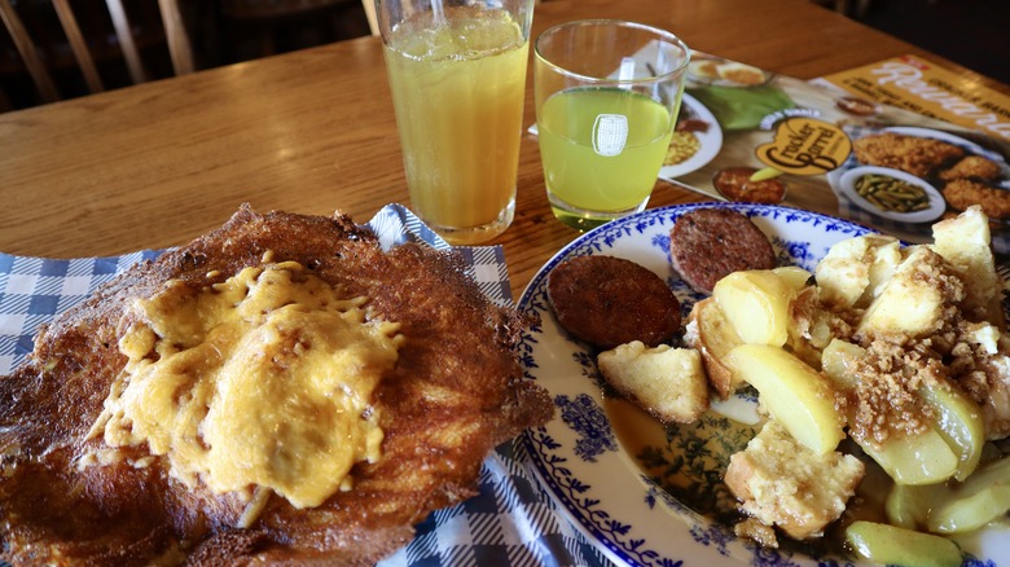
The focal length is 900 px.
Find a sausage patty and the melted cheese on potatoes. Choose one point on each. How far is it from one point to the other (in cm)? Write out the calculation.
Sausage patty: at (613, 302), depth ≈ 44.6 cm
Melted cheese on potatoes: at (253, 383), depth ≈ 32.7 cm
Difference in the image plane ≈ 14.8 cm
Depth difference = 44.6 − 32.7 = 11.9 cm
Straight-line distance = √(difference in the image plane² + depth difference²) = √(14.8² + 11.9²) = 19.0 cm
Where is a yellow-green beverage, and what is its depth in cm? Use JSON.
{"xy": [459, 118], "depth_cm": 48.2}
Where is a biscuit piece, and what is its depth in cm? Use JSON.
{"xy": [791, 482], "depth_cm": 36.9}
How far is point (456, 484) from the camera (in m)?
0.33
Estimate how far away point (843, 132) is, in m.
0.62
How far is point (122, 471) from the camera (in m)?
0.33
